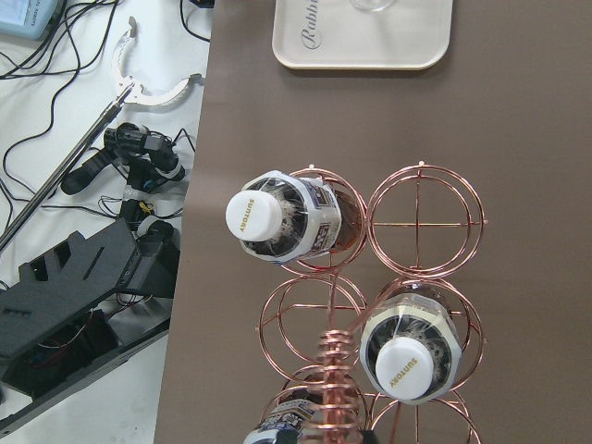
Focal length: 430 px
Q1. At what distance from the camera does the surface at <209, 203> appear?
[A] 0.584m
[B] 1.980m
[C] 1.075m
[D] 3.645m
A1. A

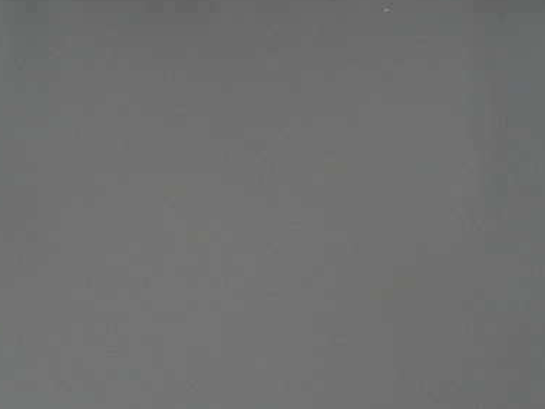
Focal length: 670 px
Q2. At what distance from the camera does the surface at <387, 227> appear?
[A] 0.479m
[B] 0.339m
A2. B

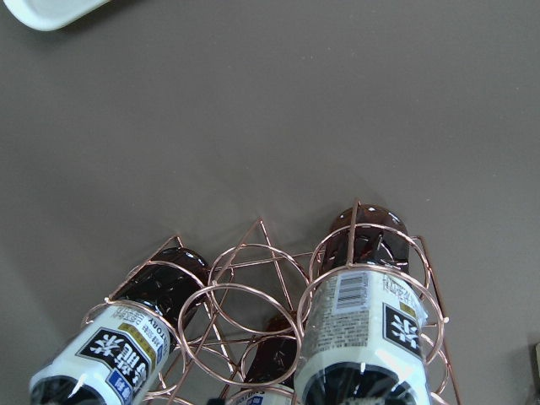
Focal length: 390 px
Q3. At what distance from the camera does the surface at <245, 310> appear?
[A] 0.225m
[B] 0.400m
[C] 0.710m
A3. B

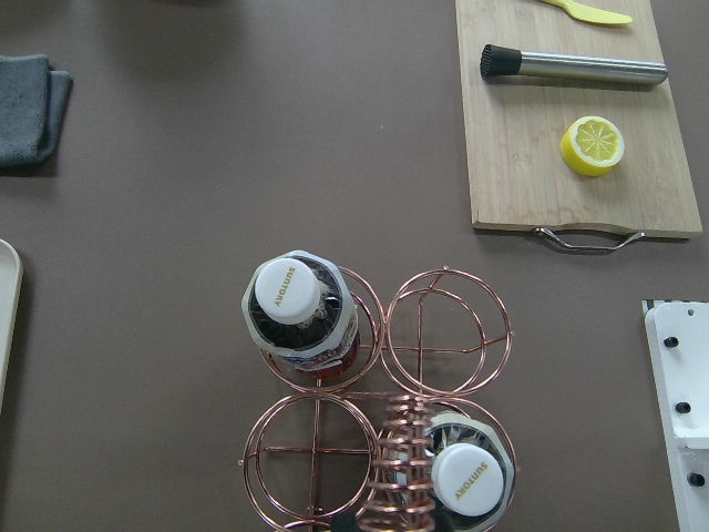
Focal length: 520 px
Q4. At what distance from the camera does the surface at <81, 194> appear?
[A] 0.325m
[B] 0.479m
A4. B

